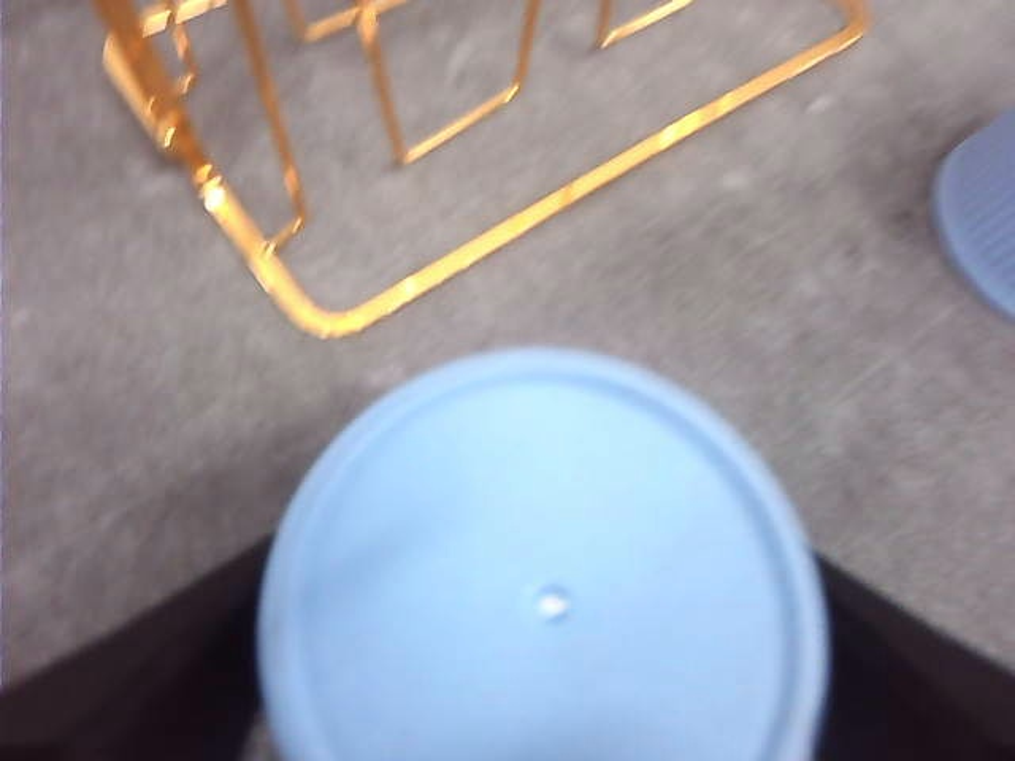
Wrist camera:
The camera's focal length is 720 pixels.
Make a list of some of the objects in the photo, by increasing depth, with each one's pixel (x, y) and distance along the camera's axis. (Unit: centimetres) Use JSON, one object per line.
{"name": "blue ribbed round object", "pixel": [536, 555], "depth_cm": 8.8}
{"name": "gold wire rack", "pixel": [148, 57], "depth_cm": 17.4}
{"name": "blue ribbed round object", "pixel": [974, 191], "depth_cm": 22.1}

